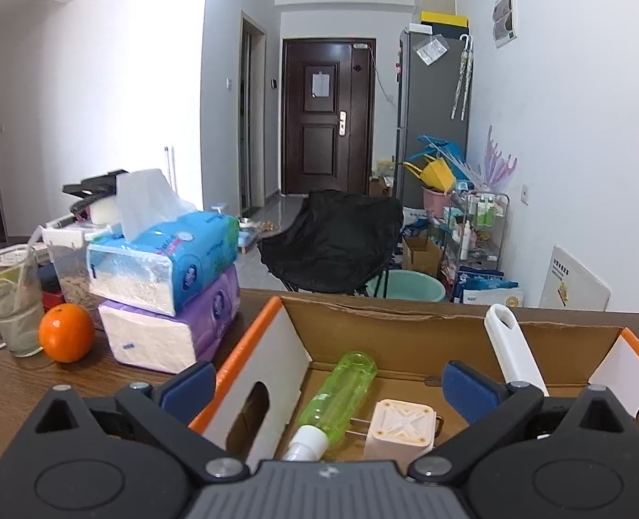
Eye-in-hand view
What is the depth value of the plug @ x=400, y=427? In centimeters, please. 20.6 centimeters
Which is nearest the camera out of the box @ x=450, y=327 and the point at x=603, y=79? The box @ x=450, y=327
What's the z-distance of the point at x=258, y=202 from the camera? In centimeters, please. 380.4 centimeters
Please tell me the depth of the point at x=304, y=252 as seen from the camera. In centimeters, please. 155.1 centimeters
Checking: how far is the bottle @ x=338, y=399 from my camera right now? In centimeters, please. 24.0 centimeters
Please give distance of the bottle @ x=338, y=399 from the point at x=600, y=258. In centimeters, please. 111.6 centimeters
